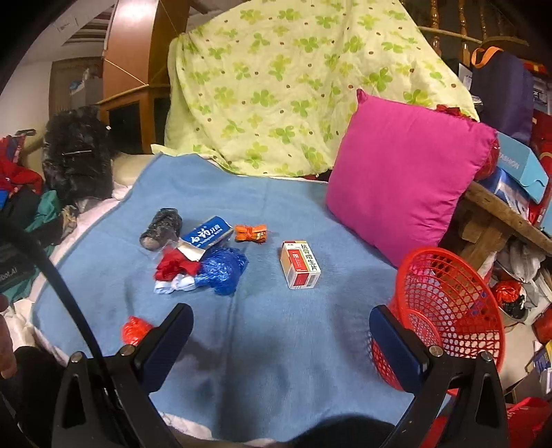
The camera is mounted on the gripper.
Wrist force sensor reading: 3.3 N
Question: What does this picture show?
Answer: It shows a cluttered room with a blue-covered bed holding small boxes and balled-up cloth items, next to a large pink cushion and a red plastic basket, with black gripper fingers at the bottom.

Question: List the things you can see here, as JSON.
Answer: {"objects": ["bed with blue cover", "pale quilt with green leaf pattern", "pink cushion", "red plastic basket", "red and white box", "blue and white box", "small orange item", "balled-up dark grey cloth", "balled-up blue cloth", "red cloth", "balled-up orange-red item", "wooden furniture", "black gripper fingers"]}

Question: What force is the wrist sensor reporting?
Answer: 3.3 N

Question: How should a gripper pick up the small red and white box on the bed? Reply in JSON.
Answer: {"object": "small red and white box", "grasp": "close the fingers on two opposite sides", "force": "gentle, so the box is not crushed", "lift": "straight up from the bed"}

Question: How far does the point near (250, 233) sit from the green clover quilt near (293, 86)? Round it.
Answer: 0.84 meters

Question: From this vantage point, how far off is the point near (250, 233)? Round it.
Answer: 0.48 meters

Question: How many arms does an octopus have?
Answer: An octopus has eight arms.

